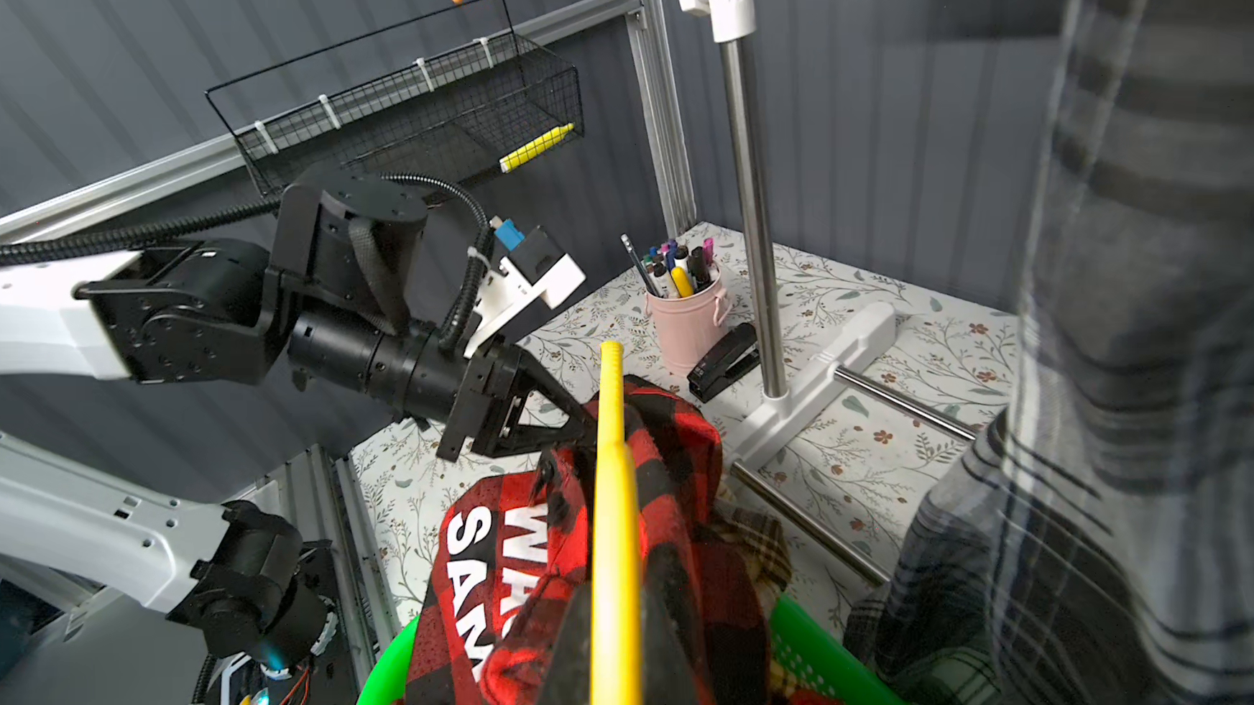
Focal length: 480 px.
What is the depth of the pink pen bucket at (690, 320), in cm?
58.1
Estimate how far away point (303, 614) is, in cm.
45.0
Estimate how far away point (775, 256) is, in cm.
78.3
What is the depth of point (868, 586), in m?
0.383
